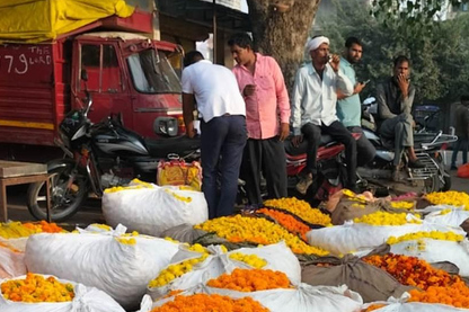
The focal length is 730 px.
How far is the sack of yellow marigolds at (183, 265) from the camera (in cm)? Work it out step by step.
Endpoints: (150, 289), (202, 245)
Actual span ~ 36.0 cm
Apparent span = sqrt((202 - 150)**2 + (289 - 245)**2) = 68 px
Distance = focal length * actual span / apparent span = 730 * 36.0 / 68 = 386.5 cm
